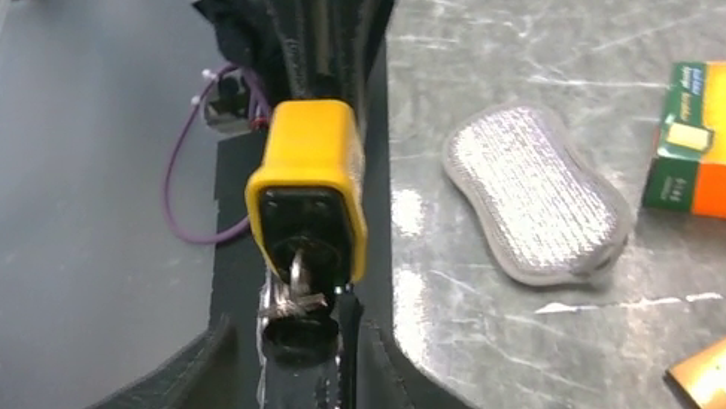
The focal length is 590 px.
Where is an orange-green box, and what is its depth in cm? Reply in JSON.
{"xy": [719, 142], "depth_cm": 33.6}
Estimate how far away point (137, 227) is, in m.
0.57
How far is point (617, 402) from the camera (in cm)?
36.6
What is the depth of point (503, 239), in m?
0.42
